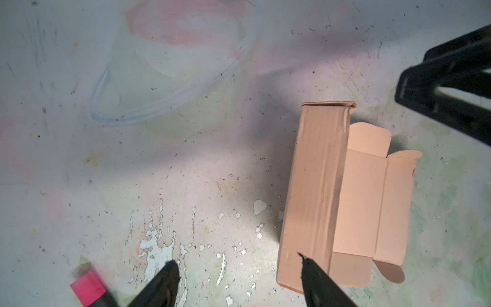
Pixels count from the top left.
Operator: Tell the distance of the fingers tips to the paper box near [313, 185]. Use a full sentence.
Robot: The straight-line distance between the gripper tips and the paper box near [313, 185] is 3.6 inches.
